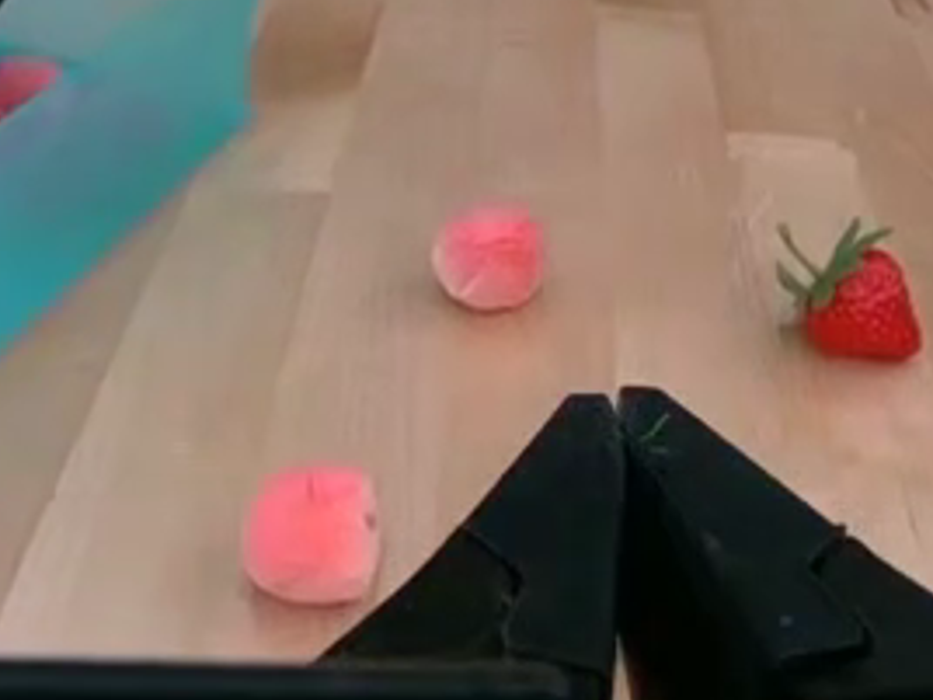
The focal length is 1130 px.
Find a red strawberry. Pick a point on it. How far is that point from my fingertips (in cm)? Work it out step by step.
Where the fingertips would meet: pixel (615, 445), depth ≈ 11.0 cm
Red strawberry: pixel (861, 322), depth ≈ 32.3 cm
Forward = object depth - fingertip depth = 32.3 - 11.0 = 21.3 cm
Right of the fingertips ≈ 9.0 cm
Down from the fingertips ≈ 0.2 cm
Distance = √(forward² + right² + down²) = √(21.3² + 9.0² + 0.2²) = 23.1 cm
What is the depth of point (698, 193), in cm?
40.2
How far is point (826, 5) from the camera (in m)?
0.53
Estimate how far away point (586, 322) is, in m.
0.34
